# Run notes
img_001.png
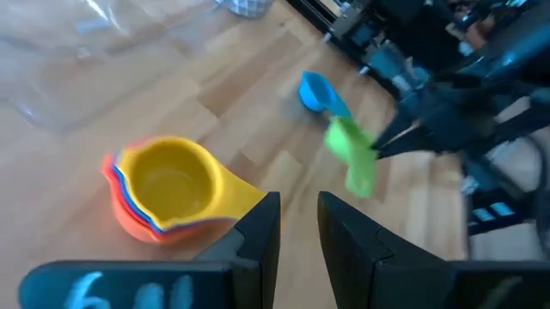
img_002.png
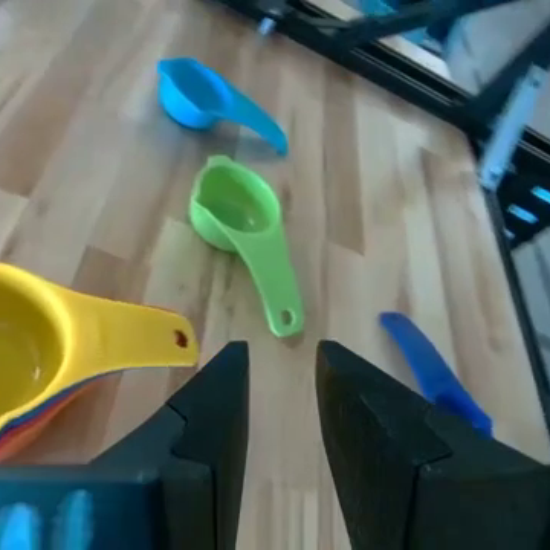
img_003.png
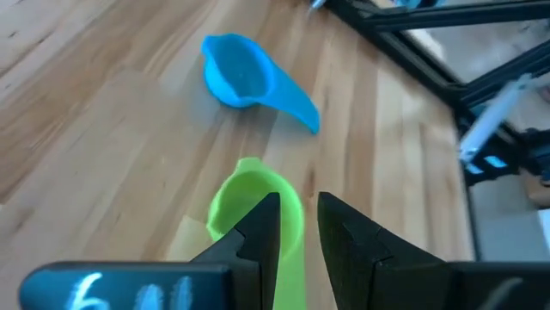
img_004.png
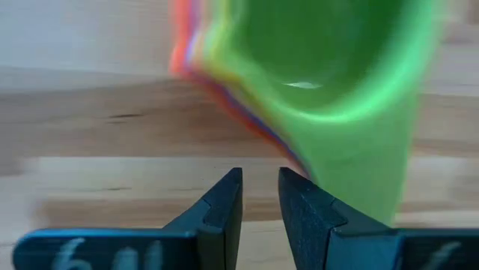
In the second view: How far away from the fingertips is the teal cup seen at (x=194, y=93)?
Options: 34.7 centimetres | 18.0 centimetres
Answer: 34.7 centimetres
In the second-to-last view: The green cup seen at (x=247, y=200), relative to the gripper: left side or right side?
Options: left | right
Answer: left
